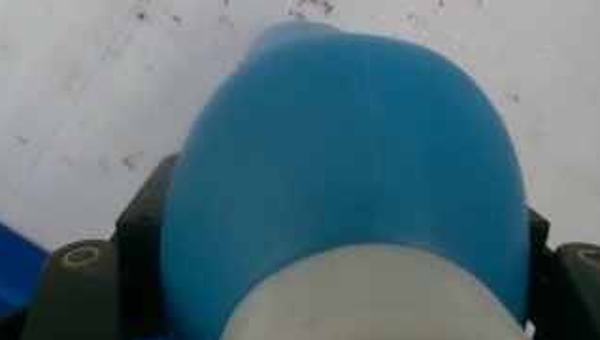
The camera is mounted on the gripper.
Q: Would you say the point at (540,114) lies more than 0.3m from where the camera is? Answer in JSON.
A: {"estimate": false}
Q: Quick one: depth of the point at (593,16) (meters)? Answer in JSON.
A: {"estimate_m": 0.210}
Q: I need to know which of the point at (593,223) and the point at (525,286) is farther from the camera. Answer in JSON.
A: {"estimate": "point at (593,223)"}
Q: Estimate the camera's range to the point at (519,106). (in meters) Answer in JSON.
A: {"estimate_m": 0.222}
